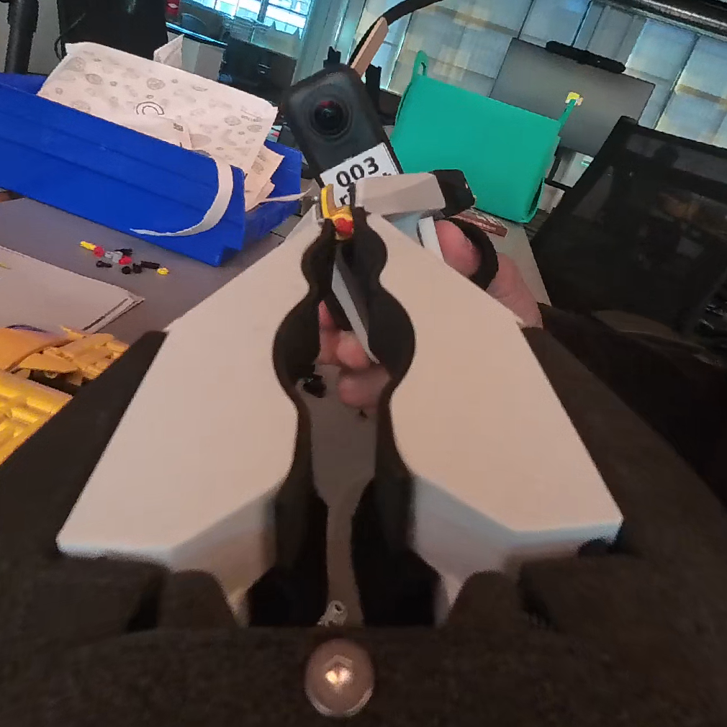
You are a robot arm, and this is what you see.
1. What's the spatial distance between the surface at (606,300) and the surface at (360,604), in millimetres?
1108
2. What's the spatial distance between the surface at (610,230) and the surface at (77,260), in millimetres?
1160
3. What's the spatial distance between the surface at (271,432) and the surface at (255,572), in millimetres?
17
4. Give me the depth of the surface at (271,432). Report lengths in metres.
0.079
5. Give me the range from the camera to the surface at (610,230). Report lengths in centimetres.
128.6
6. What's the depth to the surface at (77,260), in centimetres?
46.8
